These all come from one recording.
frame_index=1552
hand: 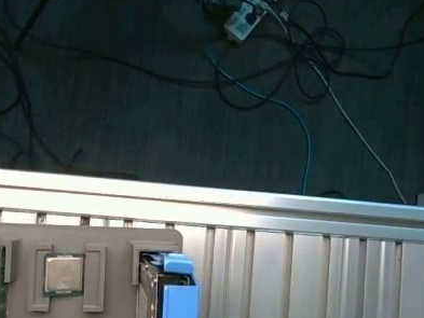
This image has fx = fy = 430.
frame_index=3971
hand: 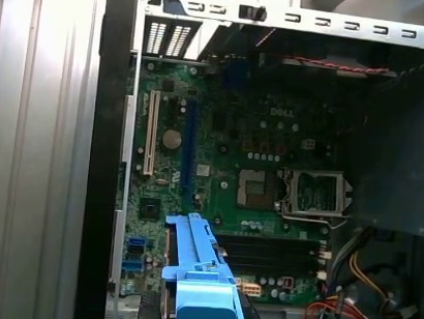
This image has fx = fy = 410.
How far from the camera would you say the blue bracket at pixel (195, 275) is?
13.7 cm.
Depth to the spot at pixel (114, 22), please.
Depth: 26.0 cm.
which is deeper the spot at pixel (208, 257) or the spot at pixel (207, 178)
The spot at pixel (207, 178), by depth.
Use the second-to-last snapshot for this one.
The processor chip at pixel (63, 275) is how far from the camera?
Maybe 35.9 cm.
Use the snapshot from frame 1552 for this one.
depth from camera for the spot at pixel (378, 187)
The depth is 137.6 cm.
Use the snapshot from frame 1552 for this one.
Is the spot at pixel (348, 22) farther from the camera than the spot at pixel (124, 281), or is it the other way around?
Probably the spot at pixel (348, 22).
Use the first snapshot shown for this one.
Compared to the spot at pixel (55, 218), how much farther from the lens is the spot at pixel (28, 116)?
Just about 81.1 cm.
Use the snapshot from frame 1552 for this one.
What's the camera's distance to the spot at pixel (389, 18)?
I'd say 145.9 cm.
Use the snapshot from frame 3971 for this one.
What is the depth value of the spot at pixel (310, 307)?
Maybe 44.0 cm.
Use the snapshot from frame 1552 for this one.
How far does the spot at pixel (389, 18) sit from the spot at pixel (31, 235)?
That's roughly 140.9 cm.
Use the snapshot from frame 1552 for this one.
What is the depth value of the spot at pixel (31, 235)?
The depth is 36.6 cm.
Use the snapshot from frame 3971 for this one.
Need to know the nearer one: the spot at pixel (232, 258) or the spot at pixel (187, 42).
Looks like the spot at pixel (187, 42).
